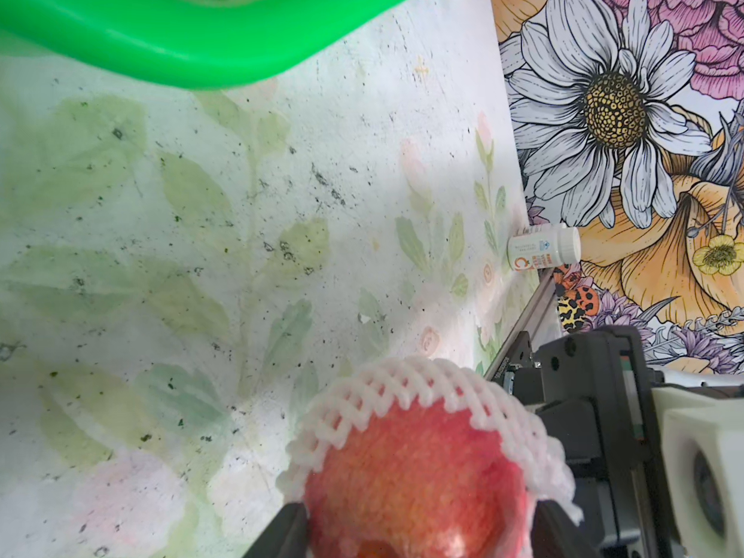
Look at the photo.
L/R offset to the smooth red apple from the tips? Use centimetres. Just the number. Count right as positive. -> -0.2
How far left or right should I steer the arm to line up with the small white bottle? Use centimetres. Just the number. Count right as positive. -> 14.6
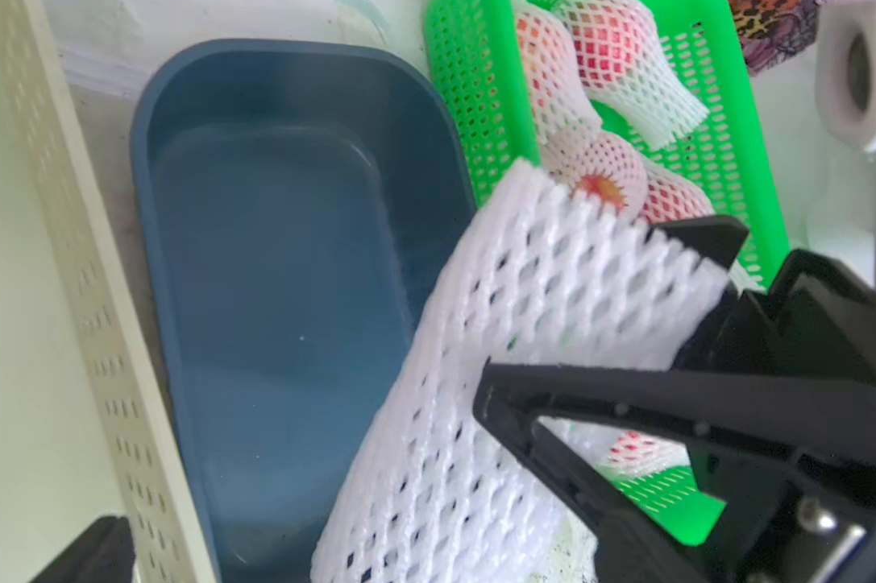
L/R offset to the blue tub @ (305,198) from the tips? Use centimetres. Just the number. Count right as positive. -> -3.7
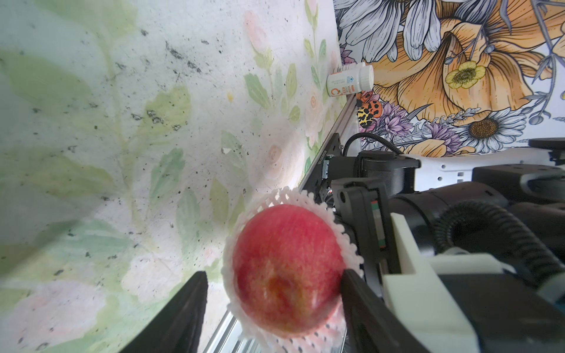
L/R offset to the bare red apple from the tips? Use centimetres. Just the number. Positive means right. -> 0.5
